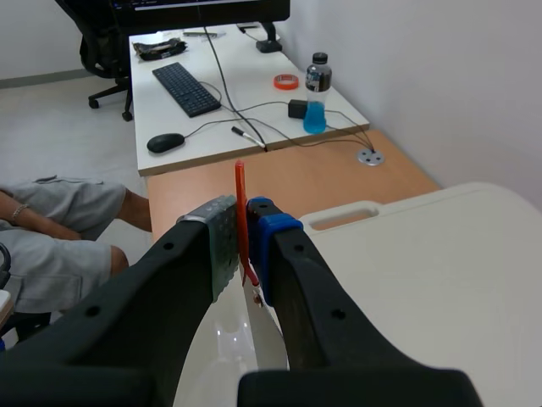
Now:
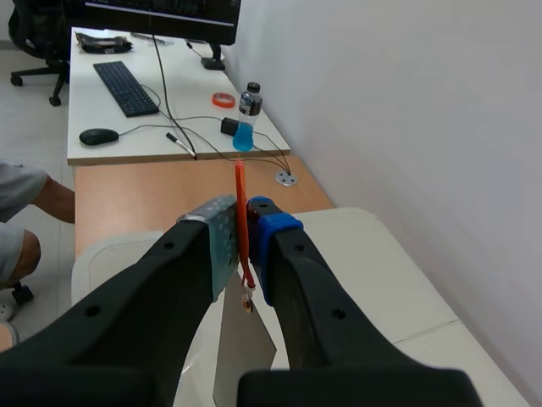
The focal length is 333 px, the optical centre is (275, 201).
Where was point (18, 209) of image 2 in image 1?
[105, 225]
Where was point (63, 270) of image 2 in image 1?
hidden
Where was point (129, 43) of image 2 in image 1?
[183, 43]
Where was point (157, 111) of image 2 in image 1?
[219, 106]
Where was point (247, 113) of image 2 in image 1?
[316, 89]
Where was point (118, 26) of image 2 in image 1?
[169, 25]
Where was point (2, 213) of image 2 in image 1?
[91, 231]
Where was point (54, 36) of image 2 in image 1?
[117, 54]
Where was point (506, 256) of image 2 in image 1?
out of view
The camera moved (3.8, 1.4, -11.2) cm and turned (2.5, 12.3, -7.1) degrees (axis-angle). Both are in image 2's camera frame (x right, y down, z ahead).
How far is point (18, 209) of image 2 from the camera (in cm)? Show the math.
Match in image 1: (105, 225)
Lens distortion: too large to triangulate
Depth: about 112.4 cm
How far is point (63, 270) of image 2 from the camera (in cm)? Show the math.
Match in image 1: hidden, so can't triangulate
Depth: about 140.4 cm
